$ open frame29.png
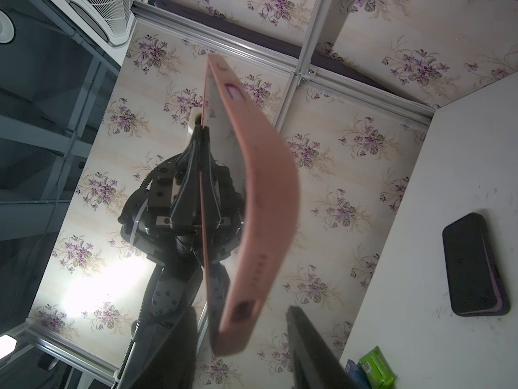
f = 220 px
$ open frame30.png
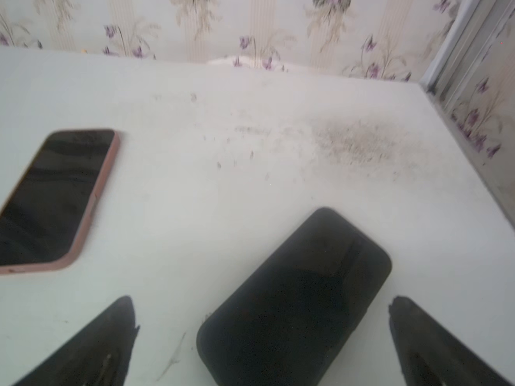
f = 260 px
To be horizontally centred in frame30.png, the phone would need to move right.
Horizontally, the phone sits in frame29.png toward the right.
